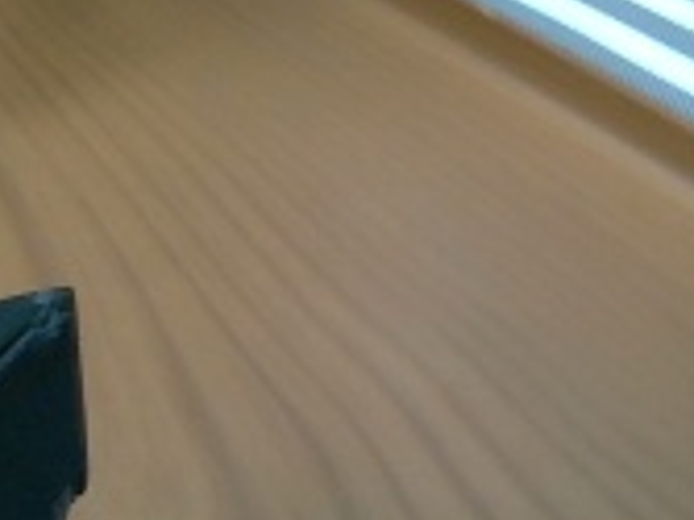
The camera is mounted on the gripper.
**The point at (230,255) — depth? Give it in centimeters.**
~20.9 centimeters

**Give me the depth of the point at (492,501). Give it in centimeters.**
~16.1 centimeters

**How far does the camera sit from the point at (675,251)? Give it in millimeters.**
~192 millimeters

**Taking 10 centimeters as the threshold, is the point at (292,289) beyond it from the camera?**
yes

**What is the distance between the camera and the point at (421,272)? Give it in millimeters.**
~198 millimeters

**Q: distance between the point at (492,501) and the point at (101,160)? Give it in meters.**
~0.136 meters

